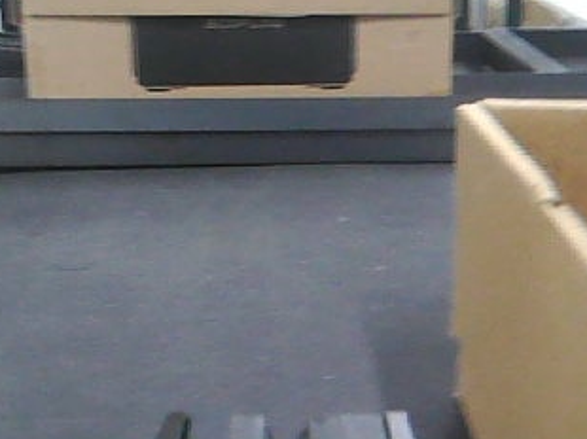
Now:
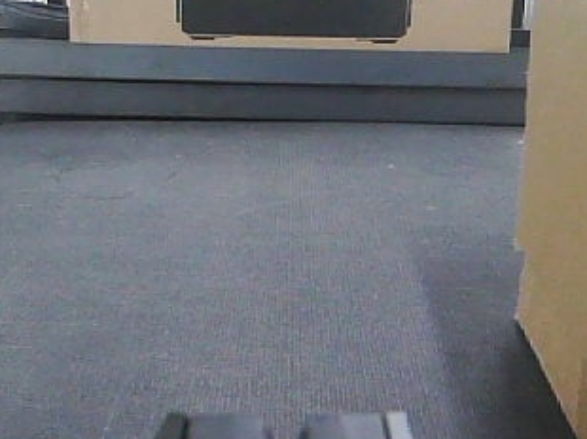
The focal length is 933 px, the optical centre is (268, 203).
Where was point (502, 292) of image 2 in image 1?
[444, 366]
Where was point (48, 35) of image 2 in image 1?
[3, 68]
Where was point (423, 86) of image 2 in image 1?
[370, 129]
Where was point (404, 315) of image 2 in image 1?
[353, 395]
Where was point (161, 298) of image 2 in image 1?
[131, 386]
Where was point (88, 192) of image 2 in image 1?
[55, 260]
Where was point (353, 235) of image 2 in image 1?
[306, 303]
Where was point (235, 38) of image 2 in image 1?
[190, 89]
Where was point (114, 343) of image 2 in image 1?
out of view
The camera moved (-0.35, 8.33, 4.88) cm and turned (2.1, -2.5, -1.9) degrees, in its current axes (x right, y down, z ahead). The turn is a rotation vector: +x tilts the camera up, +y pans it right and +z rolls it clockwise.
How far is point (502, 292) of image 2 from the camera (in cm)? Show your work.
Same point in image 1: (444, 366)
Lens distortion: small
With the camera's turn undone = (444, 366) rotated by (-2.1, 2.5, 1.9) degrees = (482, 410)
Disparity in y = 410 - 292 = 118 px
Pixels from centre = 410 - 203 = 207 px
Depth = (focal length * move down - pixels from centre * move ahead) / disparity = (933 * 8.33 - 207 * 4.88) / 118 = (7771.89 - 1010.16) / 118 = 6761.73 / 118 = 57.3 cm
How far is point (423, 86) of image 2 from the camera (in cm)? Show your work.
Same point in image 1: (370, 129)
Lens distortion: small
With the camera's turn undone = (370, 129) rotated by (-2.1, 2.5, 1.9) degrees = (413, 167)
Disparity in y = 167 - 86 = 81 px
Pixels from centre = 167 - 203 = -36 px
Depth = (focal length * move down - pixels from centre * move ahead) / disparity = (933 * 8.33 - (-36) * 4.88) / 81 = (7771.89 - (-175.68)) / 81 = 7947.57 / 81 = 98.1 cm
